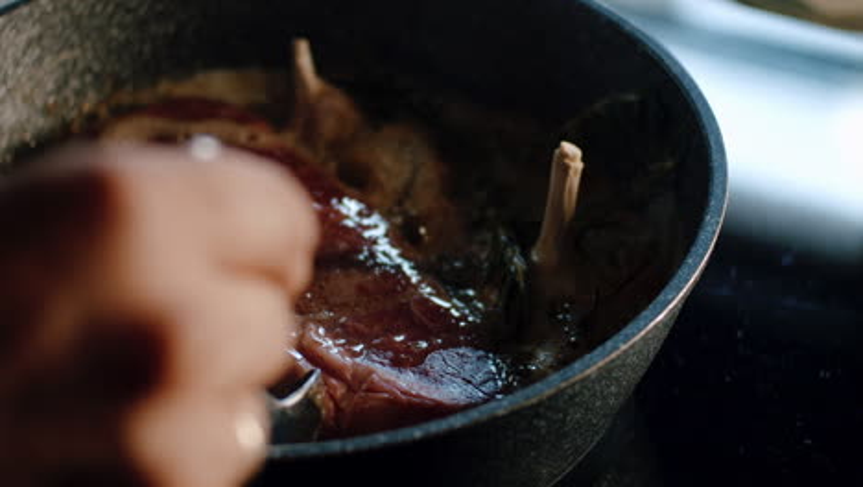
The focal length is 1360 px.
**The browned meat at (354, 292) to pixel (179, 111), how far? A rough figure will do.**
About 127 millimeters.

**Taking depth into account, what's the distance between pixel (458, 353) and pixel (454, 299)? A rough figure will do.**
About 36 millimeters.

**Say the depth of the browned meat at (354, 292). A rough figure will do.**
About 451 millimeters.

